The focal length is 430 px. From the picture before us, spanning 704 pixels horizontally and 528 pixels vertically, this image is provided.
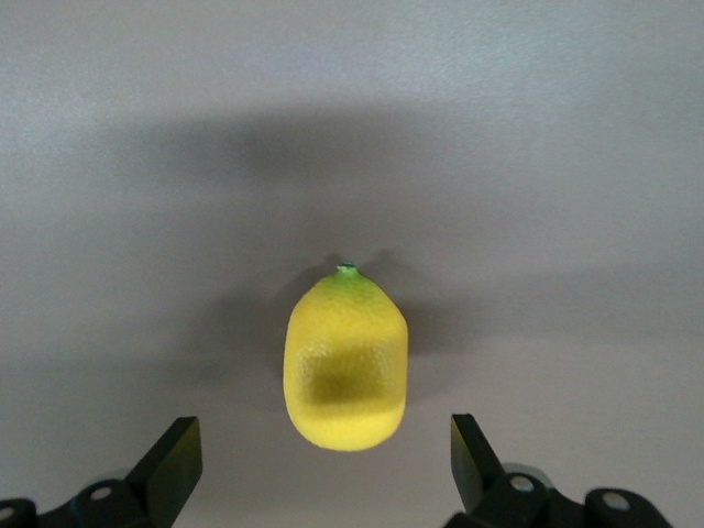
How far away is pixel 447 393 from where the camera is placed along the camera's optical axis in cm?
24.4

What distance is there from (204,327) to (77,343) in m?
0.081

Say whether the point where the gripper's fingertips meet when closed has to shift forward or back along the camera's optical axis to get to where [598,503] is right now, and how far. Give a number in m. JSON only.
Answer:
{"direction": "back", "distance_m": 0.069}

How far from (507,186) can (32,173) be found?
23.8cm

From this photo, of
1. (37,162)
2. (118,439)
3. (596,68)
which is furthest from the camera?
(118,439)

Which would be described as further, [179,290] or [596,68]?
[179,290]

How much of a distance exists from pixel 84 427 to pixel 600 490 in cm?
29.5

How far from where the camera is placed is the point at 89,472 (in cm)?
28.7

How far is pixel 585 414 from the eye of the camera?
0.794ft

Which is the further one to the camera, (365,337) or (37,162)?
(37,162)

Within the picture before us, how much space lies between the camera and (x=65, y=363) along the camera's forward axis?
256 millimetres

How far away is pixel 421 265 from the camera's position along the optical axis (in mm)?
218

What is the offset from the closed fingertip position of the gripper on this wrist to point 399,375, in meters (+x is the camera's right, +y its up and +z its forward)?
(0.031, 0.011, 0.027)

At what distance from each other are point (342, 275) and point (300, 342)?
0.039 m

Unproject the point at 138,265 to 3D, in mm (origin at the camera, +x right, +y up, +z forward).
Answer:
(-117, 0, 229)

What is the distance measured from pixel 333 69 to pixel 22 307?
22.2cm

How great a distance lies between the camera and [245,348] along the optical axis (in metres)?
0.243

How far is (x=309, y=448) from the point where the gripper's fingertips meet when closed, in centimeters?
11.7

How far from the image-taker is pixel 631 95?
18.4cm

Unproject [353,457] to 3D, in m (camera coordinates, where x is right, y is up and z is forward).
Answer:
(-0.001, -0.120, 0.265)

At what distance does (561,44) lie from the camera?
0.587 ft

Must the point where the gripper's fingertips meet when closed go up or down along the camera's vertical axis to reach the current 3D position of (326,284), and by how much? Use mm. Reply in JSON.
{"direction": "up", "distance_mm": 51}

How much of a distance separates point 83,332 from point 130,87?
0.470 feet

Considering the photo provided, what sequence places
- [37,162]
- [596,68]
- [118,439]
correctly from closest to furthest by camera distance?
[596,68], [37,162], [118,439]

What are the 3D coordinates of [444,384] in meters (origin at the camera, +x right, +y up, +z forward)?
(0.051, -0.068, 0.242)

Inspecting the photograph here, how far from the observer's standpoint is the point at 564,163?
19.5cm

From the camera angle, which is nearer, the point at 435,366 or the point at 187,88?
the point at 187,88
